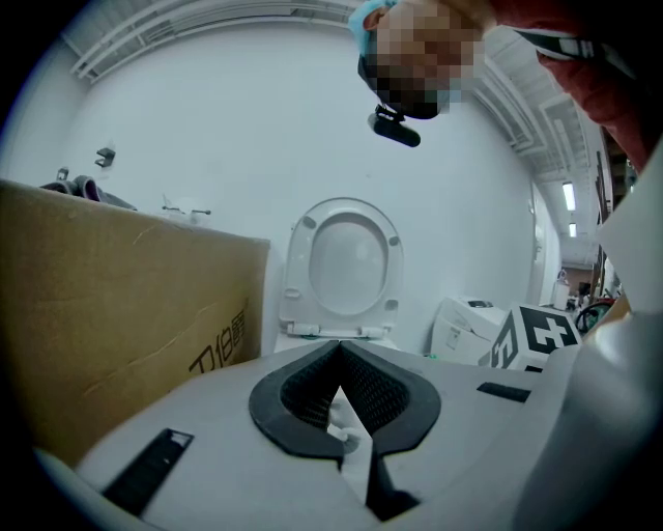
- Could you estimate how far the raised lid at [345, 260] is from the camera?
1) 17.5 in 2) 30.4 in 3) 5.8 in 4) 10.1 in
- 1
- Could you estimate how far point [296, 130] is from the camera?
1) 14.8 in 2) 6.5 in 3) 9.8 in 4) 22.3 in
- 4
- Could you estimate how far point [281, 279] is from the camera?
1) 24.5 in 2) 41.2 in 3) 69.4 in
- 1
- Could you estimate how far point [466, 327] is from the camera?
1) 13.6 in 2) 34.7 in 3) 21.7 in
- 3
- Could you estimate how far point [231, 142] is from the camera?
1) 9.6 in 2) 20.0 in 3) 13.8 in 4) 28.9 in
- 2
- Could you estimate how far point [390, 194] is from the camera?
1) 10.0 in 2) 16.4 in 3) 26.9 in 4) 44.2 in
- 3
